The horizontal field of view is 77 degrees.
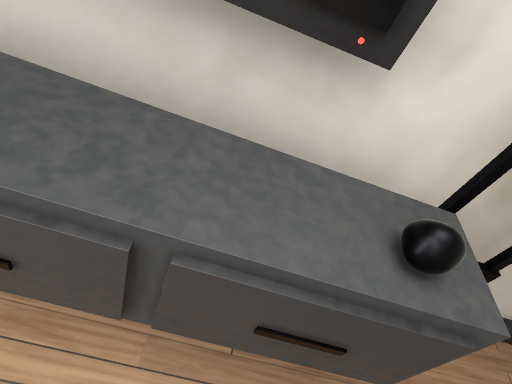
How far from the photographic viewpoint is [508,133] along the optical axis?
113.8cm

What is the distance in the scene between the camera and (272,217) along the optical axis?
73.6cm

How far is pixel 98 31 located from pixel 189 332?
971mm

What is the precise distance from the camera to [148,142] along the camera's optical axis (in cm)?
76.2

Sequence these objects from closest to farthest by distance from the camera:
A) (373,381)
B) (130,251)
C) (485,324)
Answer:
1. (130,251)
2. (485,324)
3. (373,381)

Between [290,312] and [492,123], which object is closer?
[290,312]

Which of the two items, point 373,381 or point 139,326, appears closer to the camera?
point 373,381

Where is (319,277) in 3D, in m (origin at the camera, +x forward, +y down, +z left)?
(0.668, 0.176, -0.131)

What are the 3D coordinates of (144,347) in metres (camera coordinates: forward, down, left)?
(1.332, 0.639, 0.458)

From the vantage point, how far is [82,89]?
80.8 cm

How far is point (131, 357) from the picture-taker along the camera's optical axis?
1.294m

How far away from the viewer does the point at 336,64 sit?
1.038 meters

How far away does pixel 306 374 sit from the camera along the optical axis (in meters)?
1.480

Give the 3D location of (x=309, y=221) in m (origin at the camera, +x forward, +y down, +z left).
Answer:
(0.768, 0.070, -0.127)

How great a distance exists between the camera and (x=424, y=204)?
3.230 feet

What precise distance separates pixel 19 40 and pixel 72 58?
0.176 metres

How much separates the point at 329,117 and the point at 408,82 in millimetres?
273

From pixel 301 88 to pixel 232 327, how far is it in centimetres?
78.3

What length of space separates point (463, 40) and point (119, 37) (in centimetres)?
105.9

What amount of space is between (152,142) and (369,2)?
1.931 ft

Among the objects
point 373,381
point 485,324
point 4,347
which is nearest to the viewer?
point 485,324

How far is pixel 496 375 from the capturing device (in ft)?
6.009

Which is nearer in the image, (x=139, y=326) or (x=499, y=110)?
(x=499, y=110)
